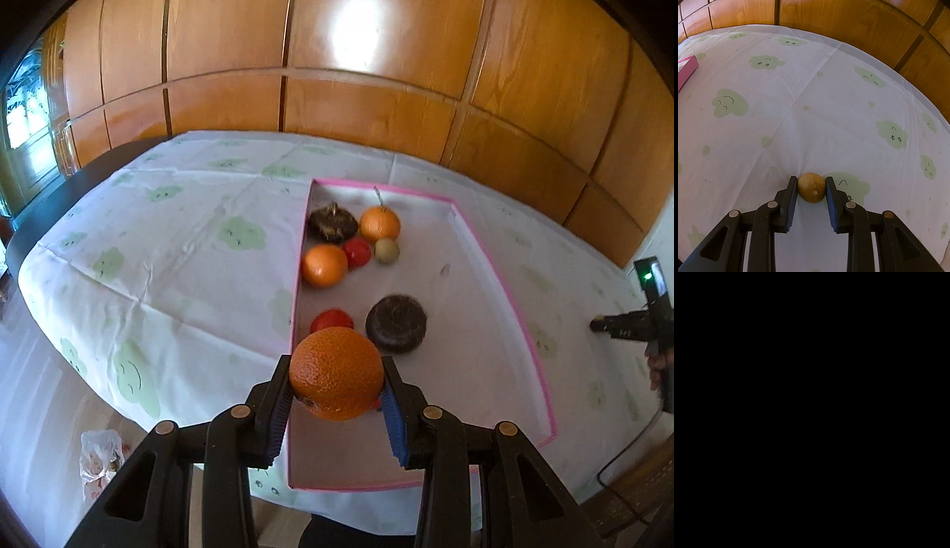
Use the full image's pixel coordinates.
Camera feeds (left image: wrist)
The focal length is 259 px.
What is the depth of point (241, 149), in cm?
40.7
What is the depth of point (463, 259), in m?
0.26
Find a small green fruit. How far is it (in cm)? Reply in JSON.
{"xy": [386, 250], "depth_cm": 22.5}
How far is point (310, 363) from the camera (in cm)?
9.2
